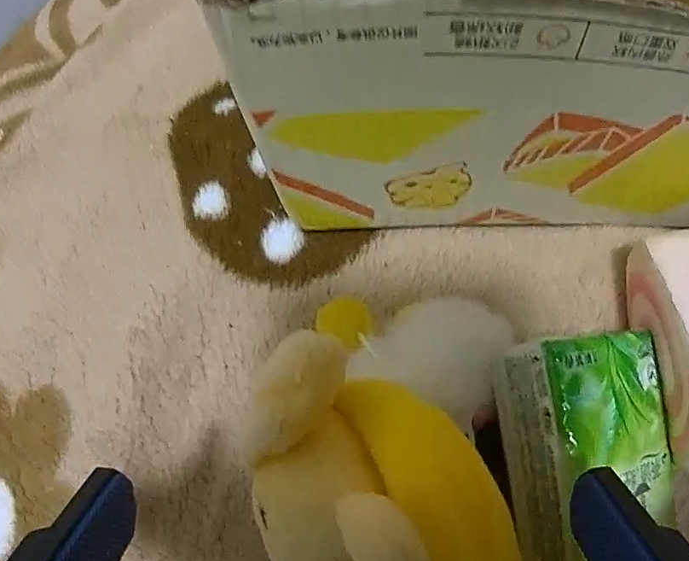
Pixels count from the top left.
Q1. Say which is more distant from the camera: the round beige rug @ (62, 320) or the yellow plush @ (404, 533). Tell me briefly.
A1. The round beige rug sits farther back.

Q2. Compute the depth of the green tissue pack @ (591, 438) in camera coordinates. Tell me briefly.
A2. It's about 0.119 meters away.

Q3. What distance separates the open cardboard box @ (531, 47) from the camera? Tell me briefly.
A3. 0.104 meters or so.

